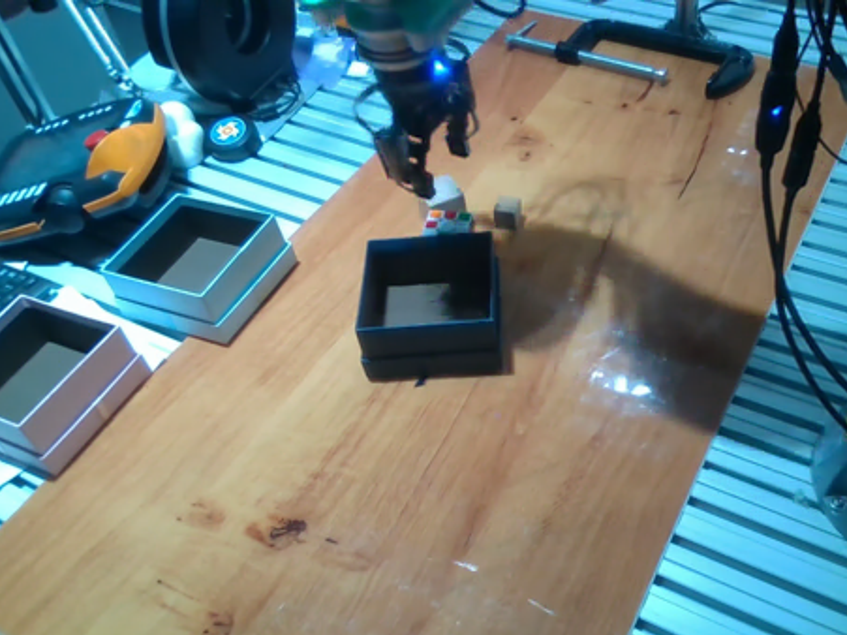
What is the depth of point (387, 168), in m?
0.888
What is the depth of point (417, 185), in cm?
91.8
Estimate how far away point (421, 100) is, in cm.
84.2
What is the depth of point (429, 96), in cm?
84.2
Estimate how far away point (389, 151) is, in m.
0.860
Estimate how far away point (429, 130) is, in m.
0.885
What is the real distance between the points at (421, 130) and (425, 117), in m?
0.014
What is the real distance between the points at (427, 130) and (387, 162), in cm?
5.2
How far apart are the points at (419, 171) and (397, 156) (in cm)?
4.4
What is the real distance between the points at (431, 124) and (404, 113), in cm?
3.4
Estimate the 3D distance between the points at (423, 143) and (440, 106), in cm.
4.4
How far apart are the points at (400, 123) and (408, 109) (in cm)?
1.6
